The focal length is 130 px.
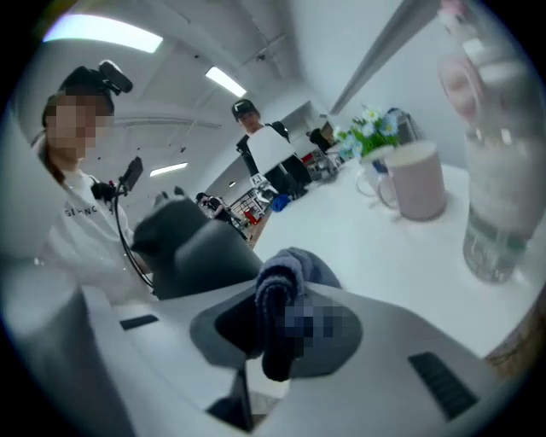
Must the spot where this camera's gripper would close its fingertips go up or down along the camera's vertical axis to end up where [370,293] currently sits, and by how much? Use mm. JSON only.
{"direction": "down", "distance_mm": 37}

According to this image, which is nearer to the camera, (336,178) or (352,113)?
(336,178)

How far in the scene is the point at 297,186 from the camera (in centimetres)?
63.5

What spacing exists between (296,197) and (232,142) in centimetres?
424.5

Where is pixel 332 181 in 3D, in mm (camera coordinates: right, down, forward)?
(248, -161, 543)

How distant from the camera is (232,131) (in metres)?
3.579

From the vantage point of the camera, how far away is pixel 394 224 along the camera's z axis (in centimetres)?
16.9

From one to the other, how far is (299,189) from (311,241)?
40.1cm

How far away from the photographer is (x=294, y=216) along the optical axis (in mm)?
486

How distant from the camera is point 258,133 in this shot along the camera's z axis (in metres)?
0.513

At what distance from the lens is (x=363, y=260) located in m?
0.163

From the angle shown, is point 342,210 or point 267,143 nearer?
point 342,210

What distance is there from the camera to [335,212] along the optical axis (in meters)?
0.323

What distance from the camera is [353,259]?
0.581 feet

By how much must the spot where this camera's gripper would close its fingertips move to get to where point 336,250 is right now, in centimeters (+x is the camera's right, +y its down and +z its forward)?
(11.4, 0.7, 10.9)

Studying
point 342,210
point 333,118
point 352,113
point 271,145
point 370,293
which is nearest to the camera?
point 370,293

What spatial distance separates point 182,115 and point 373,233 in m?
3.966

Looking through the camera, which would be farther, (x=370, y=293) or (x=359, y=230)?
(x=359, y=230)

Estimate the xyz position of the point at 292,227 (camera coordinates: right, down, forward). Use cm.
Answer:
(4.9, 3.4, 41.7)

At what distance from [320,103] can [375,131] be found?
3.967 metres

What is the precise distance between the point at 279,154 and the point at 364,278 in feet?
1.713

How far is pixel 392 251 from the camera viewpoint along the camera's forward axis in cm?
14.0

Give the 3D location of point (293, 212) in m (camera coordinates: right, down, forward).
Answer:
(0.068, -0.017, 0.522)

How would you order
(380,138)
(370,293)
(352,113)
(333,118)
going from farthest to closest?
(333,118), (352,113), (380,138), (370,293)

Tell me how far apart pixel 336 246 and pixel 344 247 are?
0.055 ft

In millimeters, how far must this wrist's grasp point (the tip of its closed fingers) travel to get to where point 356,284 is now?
120
